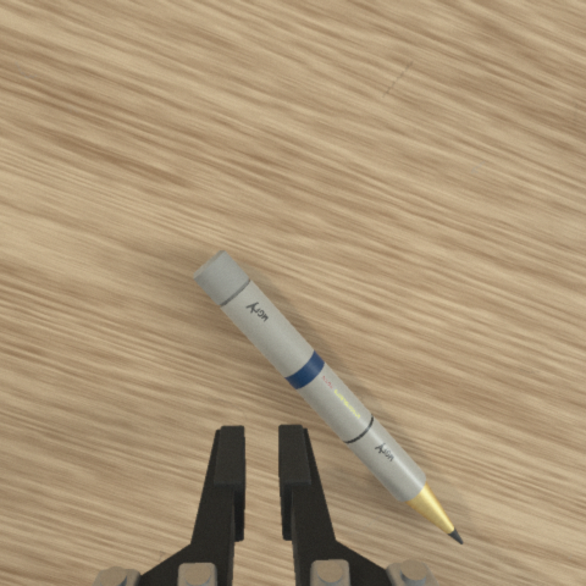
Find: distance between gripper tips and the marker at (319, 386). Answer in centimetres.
2.4 cm
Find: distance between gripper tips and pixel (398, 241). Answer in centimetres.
7.2 cm
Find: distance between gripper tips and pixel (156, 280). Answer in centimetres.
5.8 cm
